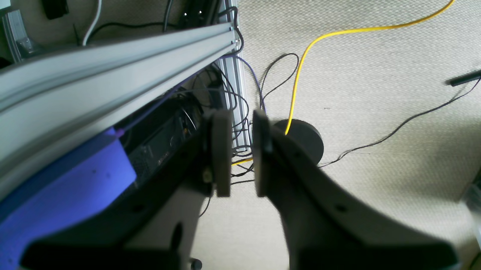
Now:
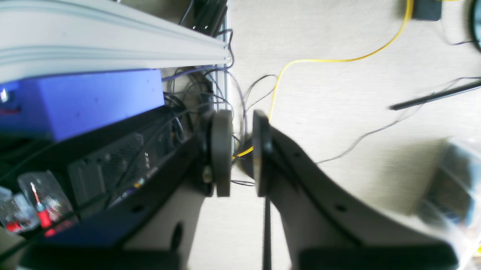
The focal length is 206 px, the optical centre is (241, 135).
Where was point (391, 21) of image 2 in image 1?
out of view
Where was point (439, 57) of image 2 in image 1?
out of view
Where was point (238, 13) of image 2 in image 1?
out of view
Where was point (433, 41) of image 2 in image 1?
out of view
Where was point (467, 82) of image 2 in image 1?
out of view
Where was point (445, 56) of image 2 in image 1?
out of view
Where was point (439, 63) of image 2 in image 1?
out of view
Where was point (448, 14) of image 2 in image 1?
out of view
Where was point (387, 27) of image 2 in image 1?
out of view
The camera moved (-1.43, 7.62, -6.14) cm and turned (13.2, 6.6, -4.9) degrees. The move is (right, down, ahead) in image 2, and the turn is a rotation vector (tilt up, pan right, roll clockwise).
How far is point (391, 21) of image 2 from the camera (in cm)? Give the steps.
Same point in image 1: out of view, so can't triangulate
Depth by eye ≈ 35.7 cm
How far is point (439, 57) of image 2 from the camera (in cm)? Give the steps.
Same point in image 1: out of view, so can't triangulate
Depth by eye ≈ 36.4 cm
